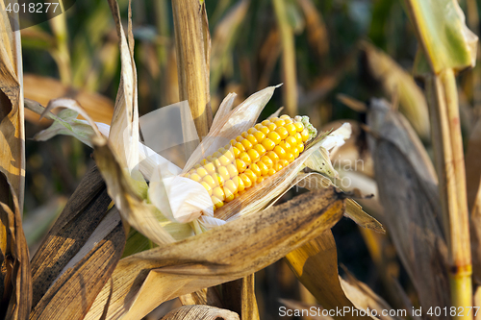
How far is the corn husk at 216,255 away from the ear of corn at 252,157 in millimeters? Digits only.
118
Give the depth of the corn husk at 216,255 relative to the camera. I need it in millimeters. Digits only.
339
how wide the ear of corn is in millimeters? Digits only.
51
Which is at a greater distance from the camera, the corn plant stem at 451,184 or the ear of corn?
corn plant stem
